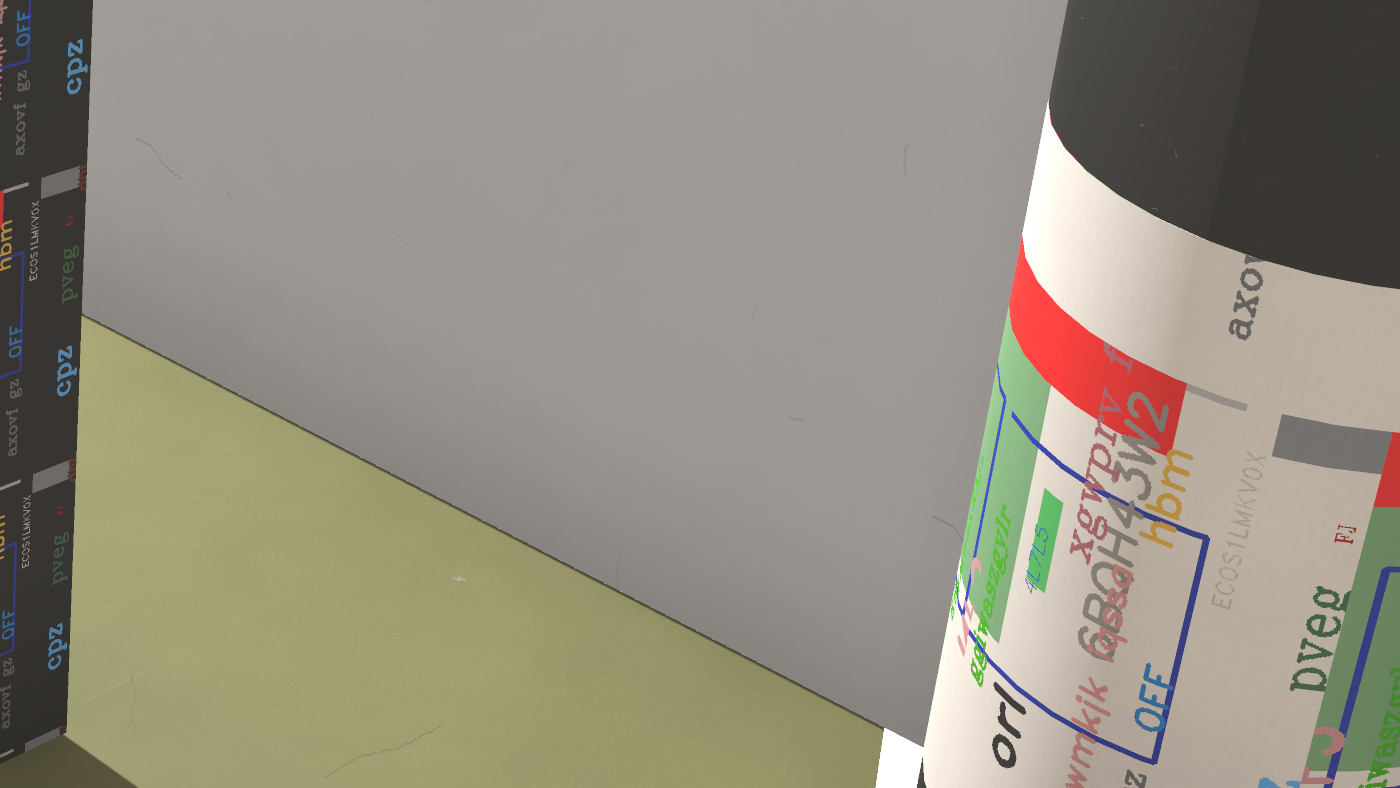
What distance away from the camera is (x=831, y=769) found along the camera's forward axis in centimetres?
58.4

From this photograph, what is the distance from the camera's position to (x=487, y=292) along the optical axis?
2.038 feet

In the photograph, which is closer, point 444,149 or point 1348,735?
point 1348,735

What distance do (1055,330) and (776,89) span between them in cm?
12.0

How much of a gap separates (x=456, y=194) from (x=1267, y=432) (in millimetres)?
223

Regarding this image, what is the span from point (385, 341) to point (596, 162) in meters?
0.073

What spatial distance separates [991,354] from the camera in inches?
21.80

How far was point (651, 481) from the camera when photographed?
612 mm

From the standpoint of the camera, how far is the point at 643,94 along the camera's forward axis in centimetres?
58.2

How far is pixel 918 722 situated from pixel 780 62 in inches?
4.91

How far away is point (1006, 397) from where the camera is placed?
0.476 meters

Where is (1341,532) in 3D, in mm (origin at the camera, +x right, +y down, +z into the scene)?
(88, 19, 443)

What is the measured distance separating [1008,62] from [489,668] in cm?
15.4

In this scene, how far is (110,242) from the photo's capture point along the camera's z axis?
2.242 ft

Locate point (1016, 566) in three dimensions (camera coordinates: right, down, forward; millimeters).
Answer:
(47, 25, 474)

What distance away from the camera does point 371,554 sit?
0.628 meters

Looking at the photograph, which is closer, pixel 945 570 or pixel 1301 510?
pixel 1301 510

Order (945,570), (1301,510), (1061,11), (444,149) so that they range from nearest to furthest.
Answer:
(1301,510) → (1061,11) → (945,570) → (444,149)

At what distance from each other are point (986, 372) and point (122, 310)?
218 mm

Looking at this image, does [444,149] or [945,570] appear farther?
[444,149]

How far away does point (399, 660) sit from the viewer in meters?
0.597

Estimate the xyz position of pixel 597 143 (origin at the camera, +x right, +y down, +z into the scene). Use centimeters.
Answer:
(-1.9, -4.6, 59.2)

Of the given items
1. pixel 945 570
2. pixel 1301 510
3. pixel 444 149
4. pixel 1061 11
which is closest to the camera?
pixel 1301 510
